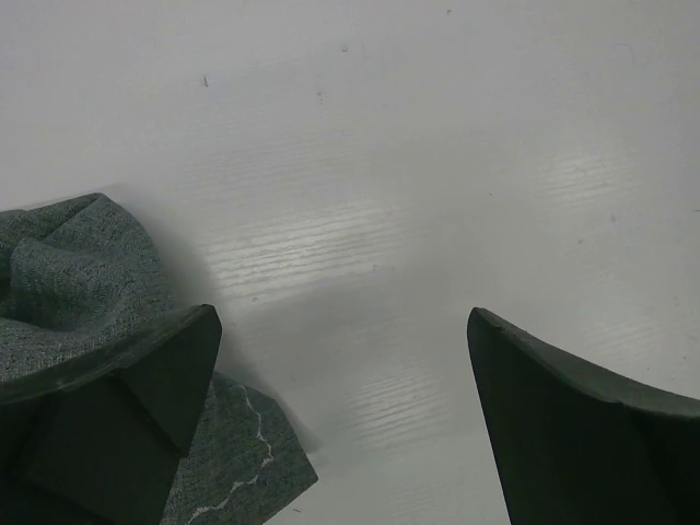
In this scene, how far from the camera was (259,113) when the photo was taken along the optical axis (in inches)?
10.31

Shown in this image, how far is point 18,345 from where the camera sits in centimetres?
16.8

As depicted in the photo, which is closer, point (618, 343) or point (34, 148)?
point (34, 148)

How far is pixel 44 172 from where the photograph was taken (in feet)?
0.814

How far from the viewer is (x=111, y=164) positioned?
0.252 metres

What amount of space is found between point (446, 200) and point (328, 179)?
3.04 inches

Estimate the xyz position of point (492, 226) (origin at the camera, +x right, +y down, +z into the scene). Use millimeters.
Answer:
(92, -29, 276)

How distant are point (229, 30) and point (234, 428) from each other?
238 mm

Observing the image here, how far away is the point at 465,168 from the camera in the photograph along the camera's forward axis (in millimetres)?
275

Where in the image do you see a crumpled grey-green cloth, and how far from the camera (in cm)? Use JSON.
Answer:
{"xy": [66, 263], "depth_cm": 20.0}

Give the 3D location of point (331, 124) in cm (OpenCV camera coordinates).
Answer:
(-1.3, -9.3, 26.6)

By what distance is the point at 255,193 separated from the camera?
260 millimetres

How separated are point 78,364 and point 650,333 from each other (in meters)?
0.329

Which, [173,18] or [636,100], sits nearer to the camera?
[173,18]

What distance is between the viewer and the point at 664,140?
0.946 feet

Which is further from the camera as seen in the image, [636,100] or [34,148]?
[636,100]

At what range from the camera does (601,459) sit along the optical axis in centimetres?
6.7
